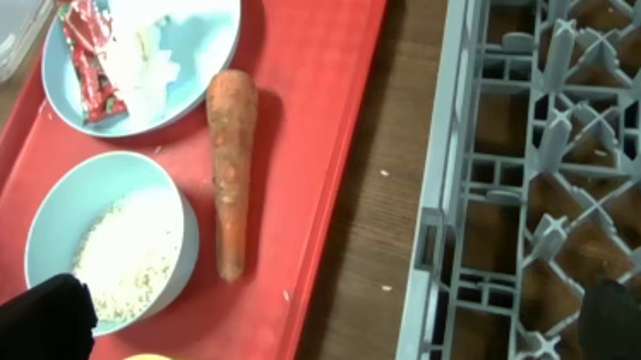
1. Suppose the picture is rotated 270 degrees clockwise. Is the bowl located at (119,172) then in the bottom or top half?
bottom
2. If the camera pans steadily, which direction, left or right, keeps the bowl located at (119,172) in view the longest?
left
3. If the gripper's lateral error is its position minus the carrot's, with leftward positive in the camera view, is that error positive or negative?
negative
